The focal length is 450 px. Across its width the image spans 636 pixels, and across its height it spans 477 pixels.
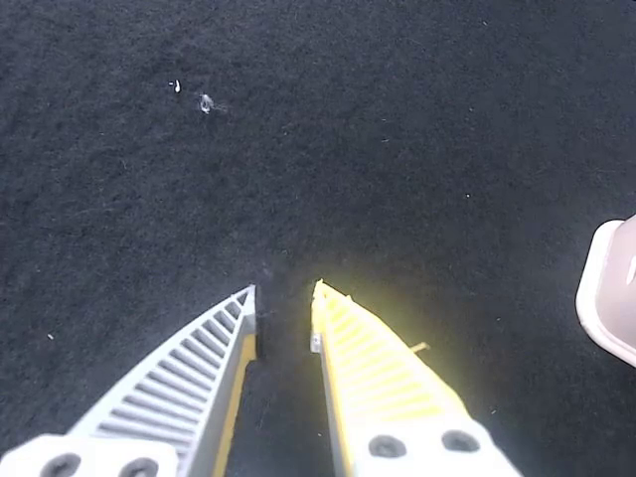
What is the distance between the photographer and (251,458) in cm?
15.6

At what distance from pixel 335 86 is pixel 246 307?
152 millimetres

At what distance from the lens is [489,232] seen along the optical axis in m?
0.21

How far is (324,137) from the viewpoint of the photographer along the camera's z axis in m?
0.22

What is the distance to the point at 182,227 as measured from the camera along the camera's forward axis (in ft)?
0.62

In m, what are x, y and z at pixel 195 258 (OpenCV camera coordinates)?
(-0.045, 0.011, 0.184)

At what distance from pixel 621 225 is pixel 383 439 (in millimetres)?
194

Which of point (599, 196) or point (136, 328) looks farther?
point (599, 196)

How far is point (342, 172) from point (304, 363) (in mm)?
90

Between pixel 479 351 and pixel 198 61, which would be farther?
pixel 198 61

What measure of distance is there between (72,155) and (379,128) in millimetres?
143

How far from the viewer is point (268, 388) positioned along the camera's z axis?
167 millimetres

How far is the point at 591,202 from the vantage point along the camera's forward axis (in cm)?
23.0

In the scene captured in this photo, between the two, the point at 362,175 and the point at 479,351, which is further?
the point at 362,175

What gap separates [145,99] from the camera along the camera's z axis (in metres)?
0.21

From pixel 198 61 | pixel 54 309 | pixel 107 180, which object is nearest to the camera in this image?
pixel 54 309

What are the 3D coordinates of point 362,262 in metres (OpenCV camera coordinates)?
(0.024, 0.013, 0.195)

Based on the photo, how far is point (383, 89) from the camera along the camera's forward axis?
9.47 inches

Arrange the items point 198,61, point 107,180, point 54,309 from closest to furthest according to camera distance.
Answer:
point 54,309 < point 107,180 < point 198,61

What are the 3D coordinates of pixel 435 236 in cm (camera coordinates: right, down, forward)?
(5.9, 0.2, 20.7)

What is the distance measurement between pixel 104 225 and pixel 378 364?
0.13m

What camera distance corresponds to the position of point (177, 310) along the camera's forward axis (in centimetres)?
17.3

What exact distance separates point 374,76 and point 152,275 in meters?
0.15
